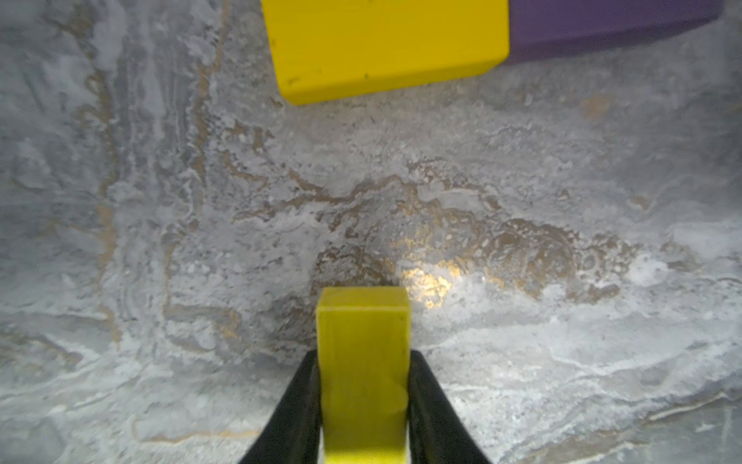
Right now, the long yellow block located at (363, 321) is 2.9 cm from the gripper tips.
